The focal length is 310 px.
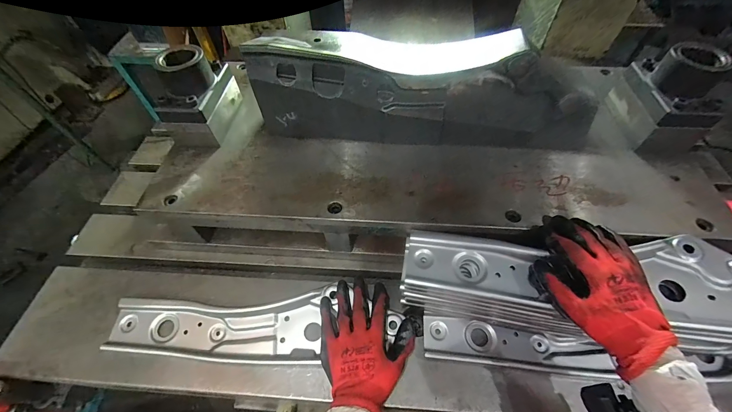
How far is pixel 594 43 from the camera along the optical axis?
78.2cm

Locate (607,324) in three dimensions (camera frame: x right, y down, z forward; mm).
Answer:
(240, 117, 306)

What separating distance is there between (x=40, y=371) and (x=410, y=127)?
2.127ft

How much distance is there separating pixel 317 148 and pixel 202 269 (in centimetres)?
32.2

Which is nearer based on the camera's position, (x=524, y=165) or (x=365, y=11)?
(x=524, y=165)

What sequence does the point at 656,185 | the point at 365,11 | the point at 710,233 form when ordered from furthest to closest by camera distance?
1. the point at 365,11
2. the point at 656,185
3. the point at 710,233

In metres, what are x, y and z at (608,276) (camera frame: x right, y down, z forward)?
(0.250, 0.073, 0.318)

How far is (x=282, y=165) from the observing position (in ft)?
1.60

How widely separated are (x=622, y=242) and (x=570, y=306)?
0.11 m

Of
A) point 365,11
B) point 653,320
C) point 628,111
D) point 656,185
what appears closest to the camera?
point 653,320

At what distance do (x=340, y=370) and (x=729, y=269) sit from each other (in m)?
0.48

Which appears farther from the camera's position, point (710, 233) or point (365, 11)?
point (365, 11)

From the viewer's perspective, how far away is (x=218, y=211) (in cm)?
44.3

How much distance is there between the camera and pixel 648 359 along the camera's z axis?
281mm

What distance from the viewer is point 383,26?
44.46 inches

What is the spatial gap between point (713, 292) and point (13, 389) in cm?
94.0

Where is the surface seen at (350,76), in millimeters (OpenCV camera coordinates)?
(-22, -183, 434)

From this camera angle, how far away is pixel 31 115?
199.2 cm

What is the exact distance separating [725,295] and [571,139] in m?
0.26

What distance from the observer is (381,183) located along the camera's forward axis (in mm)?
462

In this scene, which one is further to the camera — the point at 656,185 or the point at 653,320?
the point at 656,185

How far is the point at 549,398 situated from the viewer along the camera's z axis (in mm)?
407

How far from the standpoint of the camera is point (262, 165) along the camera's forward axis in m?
0.49
